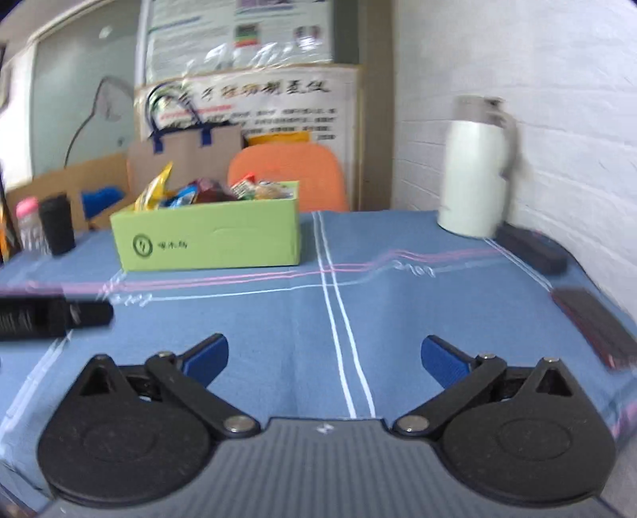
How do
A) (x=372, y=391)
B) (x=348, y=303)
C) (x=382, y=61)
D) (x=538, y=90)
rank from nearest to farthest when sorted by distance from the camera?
(x=372, y=391)
(x=348, y=303)
(x=538, y=90)
(x=382, y=61)

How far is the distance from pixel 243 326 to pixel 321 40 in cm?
117.7

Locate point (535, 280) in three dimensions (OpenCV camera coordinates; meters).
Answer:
(0.294, 0.021, 0.349)

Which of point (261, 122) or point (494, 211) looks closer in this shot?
point (494, 211)

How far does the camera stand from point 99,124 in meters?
0.978

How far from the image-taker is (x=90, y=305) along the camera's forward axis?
113 millimetres

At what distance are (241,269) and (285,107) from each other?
936mm

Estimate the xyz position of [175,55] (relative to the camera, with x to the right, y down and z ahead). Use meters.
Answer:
(-0.648, -0.887, 0.892)

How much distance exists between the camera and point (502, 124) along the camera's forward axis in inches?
16.88

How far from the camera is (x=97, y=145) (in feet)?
3.350

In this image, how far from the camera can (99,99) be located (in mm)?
924

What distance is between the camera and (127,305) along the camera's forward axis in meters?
0.306

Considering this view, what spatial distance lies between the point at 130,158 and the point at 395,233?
935 millimetres

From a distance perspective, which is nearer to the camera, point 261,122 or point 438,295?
point 438,295

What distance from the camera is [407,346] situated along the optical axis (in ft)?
0.819

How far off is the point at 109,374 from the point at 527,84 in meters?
0.659

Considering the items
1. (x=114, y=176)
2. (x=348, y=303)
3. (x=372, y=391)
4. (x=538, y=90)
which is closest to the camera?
(x=372, y=391)

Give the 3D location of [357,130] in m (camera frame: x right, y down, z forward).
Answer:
(0.118, -0.566, 1.150)

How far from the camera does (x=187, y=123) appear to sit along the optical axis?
3.388 feet

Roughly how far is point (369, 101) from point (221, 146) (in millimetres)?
625

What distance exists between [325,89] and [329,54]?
6.26 inches

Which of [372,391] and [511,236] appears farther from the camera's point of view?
[511,236]

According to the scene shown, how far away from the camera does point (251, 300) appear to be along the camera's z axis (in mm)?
321
